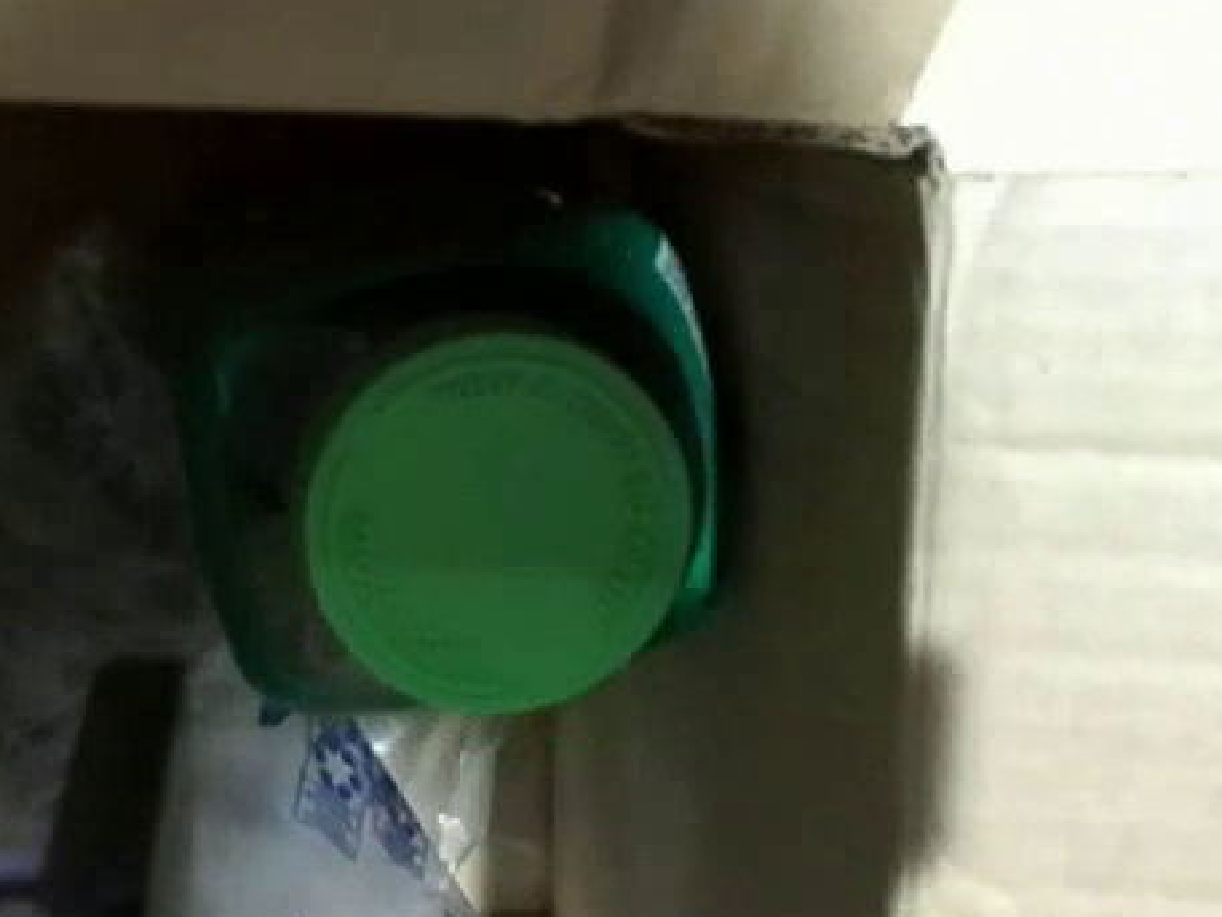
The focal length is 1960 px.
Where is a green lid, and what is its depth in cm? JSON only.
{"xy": [493, 519], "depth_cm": 27.0}
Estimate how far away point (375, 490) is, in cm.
26.9
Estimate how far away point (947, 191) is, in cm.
23.8
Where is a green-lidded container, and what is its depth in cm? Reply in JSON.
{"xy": [445, 391], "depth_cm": 26.6}
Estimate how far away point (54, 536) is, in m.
0.417
